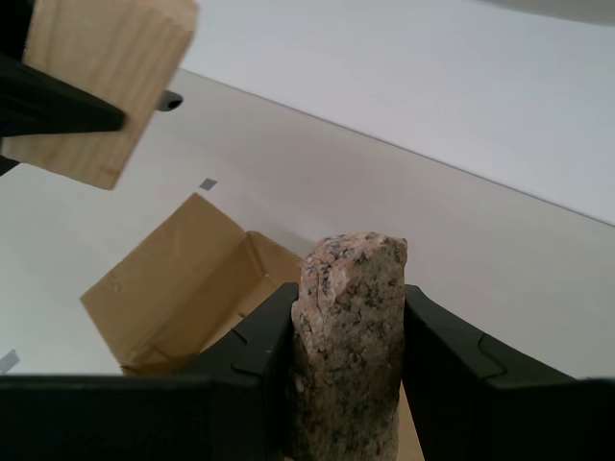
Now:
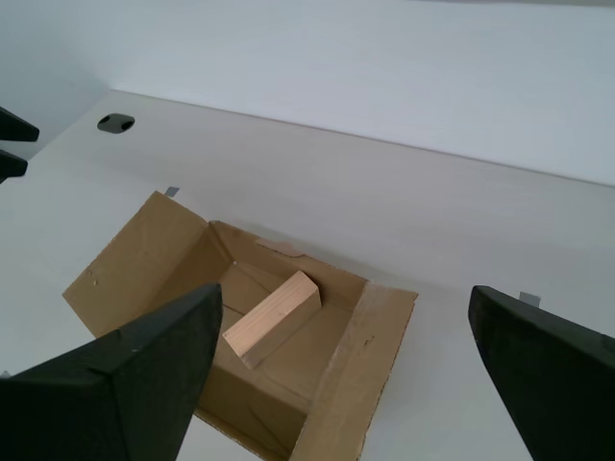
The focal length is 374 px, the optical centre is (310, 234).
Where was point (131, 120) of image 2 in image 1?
[179, 99]
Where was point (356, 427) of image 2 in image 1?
out of view
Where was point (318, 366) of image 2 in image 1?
hidden
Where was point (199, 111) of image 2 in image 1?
[251, 100]
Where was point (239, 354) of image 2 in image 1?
hidden
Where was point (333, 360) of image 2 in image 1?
hidden
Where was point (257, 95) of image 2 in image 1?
[315, 92]
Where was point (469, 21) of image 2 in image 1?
[588, 44]
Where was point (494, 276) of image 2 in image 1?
[559, 342]
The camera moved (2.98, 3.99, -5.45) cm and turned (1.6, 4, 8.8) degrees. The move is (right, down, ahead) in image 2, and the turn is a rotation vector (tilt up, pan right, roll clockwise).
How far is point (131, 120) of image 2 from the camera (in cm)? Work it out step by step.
In image 1: (179, 99)
Lens distortion: small
With the camera's turn undone = (179, 99) rotated by (-1.6, -4, -8.8) degrees = (131, 131)
Parallax in y = 131 − 120 = 11 px
Pixels from centre = 131 − 234 = -103 px
Depth = (focal length × move down − pixels from centre × move ahead) / parallax = (374 × 3.99 − (-103) × (-5.45)) / 11 = (1492.26 − 561.35) / 11 = 930.91 / 11 = 84.6 cm
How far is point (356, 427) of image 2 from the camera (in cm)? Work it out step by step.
In image 1: out of view, so can't triangulate
Depth by eye ≈ 29.2 cm
